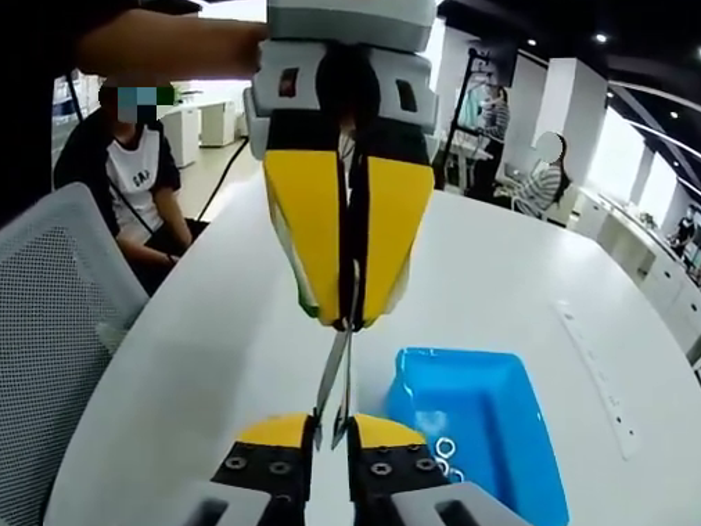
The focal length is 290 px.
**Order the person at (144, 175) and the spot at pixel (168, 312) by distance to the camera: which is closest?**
the spot at pixel (168, 312)

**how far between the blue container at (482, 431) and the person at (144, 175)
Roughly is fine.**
0.88 m

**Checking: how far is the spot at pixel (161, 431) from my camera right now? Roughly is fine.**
0.16 m

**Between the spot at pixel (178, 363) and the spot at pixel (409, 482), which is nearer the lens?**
the spot at pixel (409, 482)

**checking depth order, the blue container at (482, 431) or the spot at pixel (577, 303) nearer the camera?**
the blue container at (482, 431)

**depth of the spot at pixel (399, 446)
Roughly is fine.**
0.08 m

